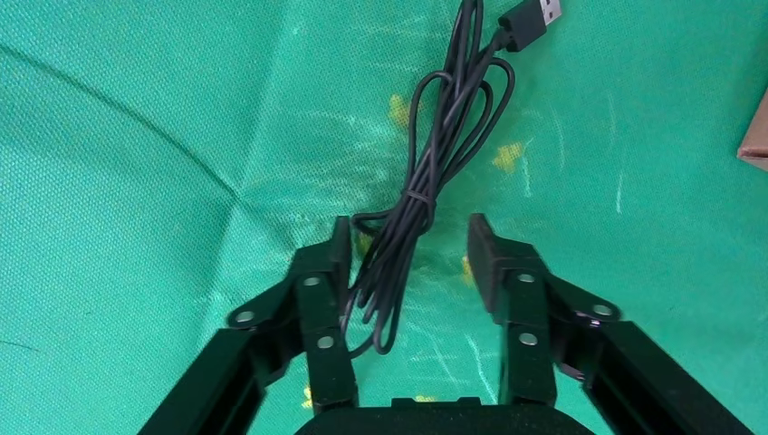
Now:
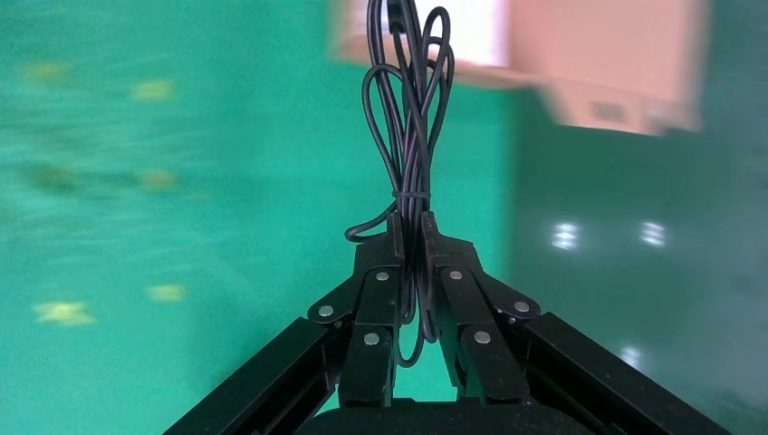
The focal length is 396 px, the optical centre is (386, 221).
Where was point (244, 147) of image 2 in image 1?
[571, 243]
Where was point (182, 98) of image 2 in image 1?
[531, 168]
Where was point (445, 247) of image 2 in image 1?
on the gripper
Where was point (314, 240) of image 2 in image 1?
hidden
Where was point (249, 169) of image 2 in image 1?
[565, 272]
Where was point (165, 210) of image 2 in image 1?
[458, 304]
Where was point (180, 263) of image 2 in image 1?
[449, 369]
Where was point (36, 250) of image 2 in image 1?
hidden
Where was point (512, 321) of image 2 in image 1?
on the gripper
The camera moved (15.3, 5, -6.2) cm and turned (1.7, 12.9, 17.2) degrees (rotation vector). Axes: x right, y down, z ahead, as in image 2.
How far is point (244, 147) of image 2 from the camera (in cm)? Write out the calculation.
In image 1: (571, 243)
Lens distortion: small
Without the rotation = (571, 243) rotated by (-1.7, -12.9, -17.2) degrees = (472, 214)
Shift in x = 472 - 244 = 228 px
Pixels from centre = 472 - 386 = 86 px
Depth = (focal length · move right - pixels from centre · move ahead) / shift = (396 · 15.3 - 86 · (-6.2)) / 228 = (6058.8 - (-533.2)) / 228 = 6592 / 228 = 28.9 cm
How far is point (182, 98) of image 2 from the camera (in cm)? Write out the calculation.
In image 1: (531, 168)
Lens distortion: small
Without the rotation = (531, 168) rotated by (-1.7, -12.9, -17.2) degrees = (418, 157)
Shift in x = 418 - 182 = 236 px
Pixels from centre = 418 - 386 = 32 px
Depth = (focal length · move right - pixels from centre · move ahead) / shift = (396 · 15.3 - 32 · (-6.2)) / 236 = (6058.8 - (-198.4)) / 236 = 6257.2 / 236 = 26.5 cm
